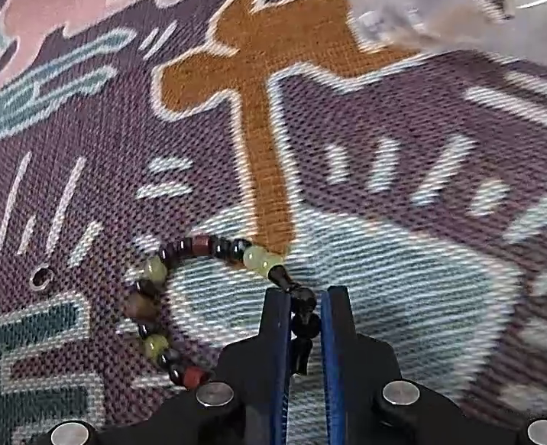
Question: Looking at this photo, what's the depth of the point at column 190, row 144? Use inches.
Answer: approximately 7.8 in

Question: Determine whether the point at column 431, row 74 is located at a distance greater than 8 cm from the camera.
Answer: yes

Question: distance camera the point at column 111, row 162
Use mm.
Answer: approximately 209 mm

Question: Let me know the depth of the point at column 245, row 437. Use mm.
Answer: approximately 75 mm

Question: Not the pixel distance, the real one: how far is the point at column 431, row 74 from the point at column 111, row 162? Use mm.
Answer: approximately 147 mm

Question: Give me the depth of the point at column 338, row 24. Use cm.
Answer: approximately 21.1 cm

